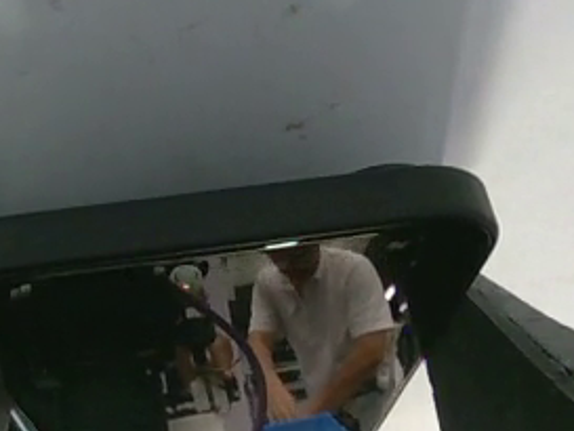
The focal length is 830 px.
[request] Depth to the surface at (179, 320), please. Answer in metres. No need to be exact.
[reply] 0.12
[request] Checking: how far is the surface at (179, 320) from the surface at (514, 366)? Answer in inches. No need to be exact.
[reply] 2
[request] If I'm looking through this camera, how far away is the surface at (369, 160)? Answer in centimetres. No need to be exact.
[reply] 14
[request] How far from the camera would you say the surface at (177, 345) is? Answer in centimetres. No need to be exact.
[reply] 13
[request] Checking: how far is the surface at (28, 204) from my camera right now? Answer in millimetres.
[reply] 135
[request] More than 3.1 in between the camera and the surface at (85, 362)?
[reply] yes
